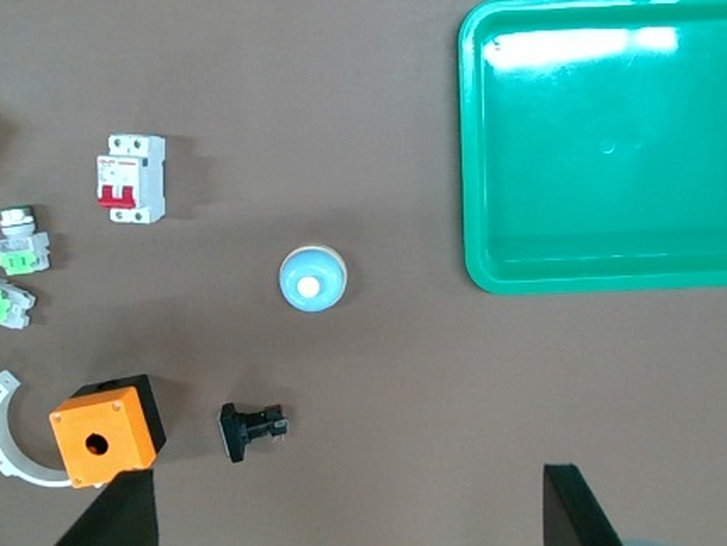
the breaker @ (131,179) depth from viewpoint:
0.568 m
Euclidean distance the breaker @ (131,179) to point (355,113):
0.207 m
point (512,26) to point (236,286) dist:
0.356 m
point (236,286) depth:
0.653 m
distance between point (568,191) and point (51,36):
0.502 m
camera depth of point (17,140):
0.633 m
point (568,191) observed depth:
0.608 m
